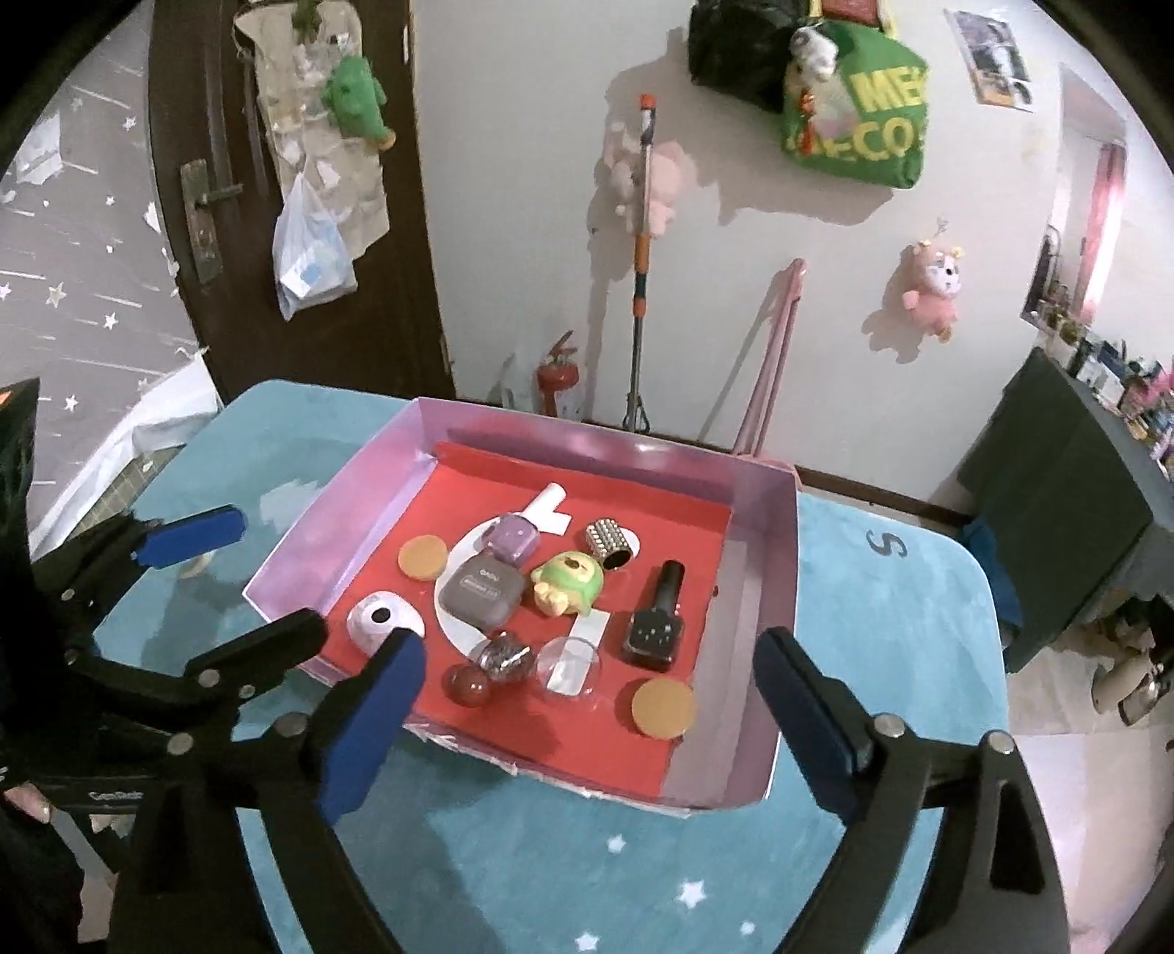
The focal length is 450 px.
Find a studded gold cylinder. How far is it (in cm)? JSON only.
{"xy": [609, 544], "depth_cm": 30.6}
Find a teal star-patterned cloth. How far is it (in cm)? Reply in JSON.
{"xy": [470, 859], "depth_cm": 18.9}
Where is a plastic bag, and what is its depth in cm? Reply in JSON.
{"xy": [312, 260], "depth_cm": 68.9}
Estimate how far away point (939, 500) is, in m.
1.23
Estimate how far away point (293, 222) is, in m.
0.63
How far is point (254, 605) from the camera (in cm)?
23.1
